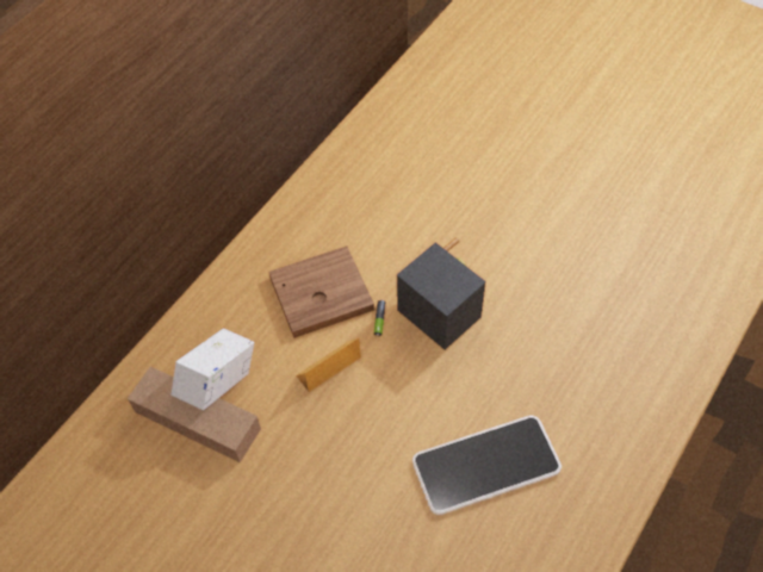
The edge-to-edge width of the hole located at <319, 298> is 1.8 centimeters.
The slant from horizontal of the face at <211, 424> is 0 degrees.
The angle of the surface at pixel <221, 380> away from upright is 0 degrees.
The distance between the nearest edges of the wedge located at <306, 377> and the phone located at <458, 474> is 13.2 centimeters.
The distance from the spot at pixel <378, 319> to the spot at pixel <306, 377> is 11.7 centimeters.
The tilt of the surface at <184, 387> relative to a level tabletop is 58 degrees.
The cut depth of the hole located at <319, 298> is 0.7 centimeters.
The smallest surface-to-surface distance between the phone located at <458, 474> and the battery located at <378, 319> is 15.0 centimeters.
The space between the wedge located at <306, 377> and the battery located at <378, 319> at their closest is 2.8 centimeters.
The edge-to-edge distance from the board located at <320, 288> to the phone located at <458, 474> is 18.6 centimeters.
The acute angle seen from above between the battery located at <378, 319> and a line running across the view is 84 degrees.
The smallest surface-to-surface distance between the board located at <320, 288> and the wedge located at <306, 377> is 2.7 centimeters.
